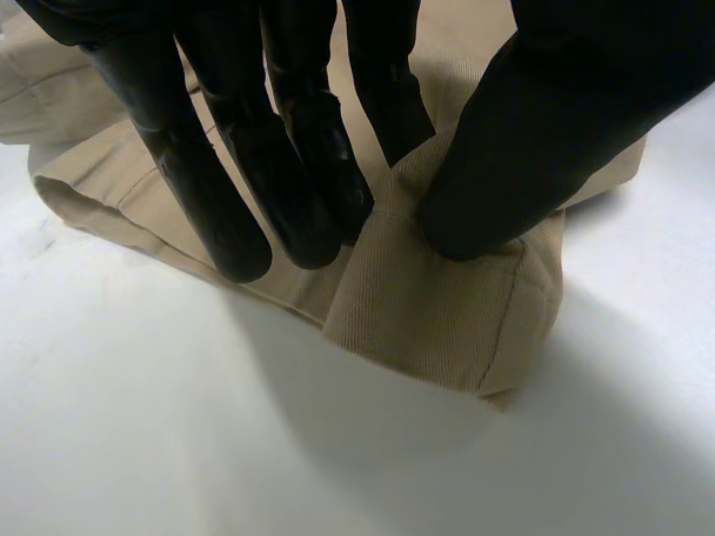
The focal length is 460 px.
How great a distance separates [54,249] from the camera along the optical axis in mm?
224

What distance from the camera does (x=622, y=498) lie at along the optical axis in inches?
4.52

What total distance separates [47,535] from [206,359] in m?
0.069

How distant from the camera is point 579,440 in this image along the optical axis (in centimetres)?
12.3

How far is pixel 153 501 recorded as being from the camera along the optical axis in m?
0.137

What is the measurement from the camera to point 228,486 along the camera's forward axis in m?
0.134

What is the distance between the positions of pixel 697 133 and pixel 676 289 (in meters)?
0.069

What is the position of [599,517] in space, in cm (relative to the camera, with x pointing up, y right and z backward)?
(-6.3, 6.1, -11.3)

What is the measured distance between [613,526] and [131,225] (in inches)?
8.35

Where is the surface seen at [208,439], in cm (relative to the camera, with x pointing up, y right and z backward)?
(-5.3, -4.6, -14.3)

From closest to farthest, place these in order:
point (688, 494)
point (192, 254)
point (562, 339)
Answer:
1. point (688, 494)
2. point (562, 339)
3. point (192, 254)

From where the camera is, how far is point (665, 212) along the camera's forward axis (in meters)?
0.152

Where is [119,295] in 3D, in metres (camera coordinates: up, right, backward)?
(-0.011, -0.097, -0.189)

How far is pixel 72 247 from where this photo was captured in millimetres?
220

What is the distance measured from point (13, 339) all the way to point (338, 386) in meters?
0.146

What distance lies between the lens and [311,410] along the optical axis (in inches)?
5.51

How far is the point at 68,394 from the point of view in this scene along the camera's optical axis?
0.551ft

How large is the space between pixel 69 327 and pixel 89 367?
25 millimetres

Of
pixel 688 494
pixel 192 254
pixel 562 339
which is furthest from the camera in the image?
pixel 192 254

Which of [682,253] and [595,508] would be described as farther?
[682,253]

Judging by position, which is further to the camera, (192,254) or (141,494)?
(192,254)

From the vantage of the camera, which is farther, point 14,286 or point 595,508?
point 14,286

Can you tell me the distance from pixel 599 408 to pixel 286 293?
0.106 meters
